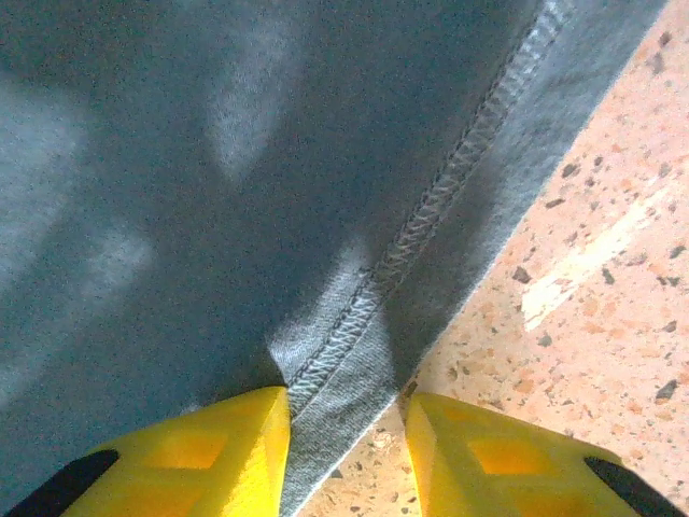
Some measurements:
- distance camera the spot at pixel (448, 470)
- 2.5in
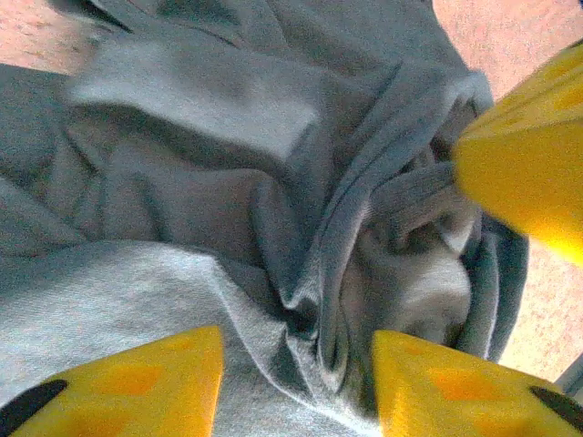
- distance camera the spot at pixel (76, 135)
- 5.4in
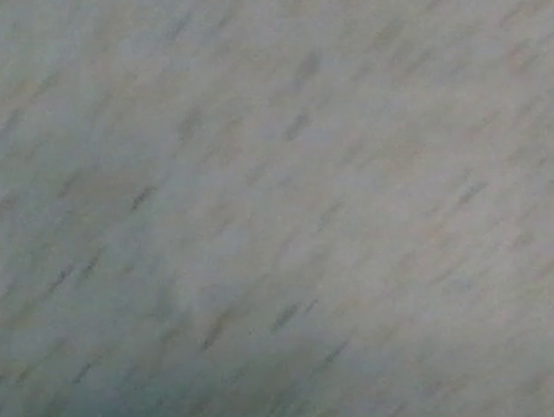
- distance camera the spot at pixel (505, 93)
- 6.3in
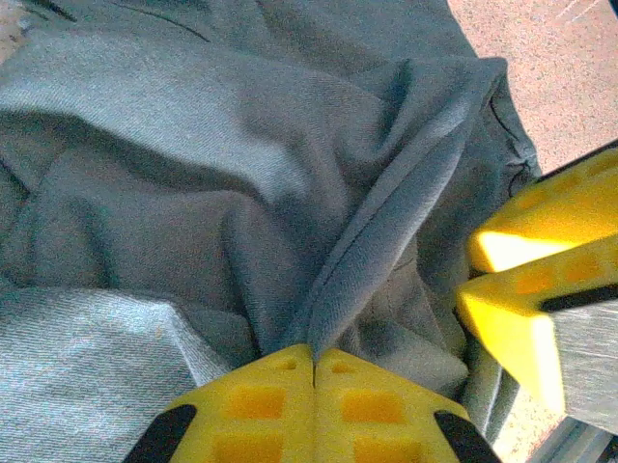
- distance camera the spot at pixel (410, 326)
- 4.9in
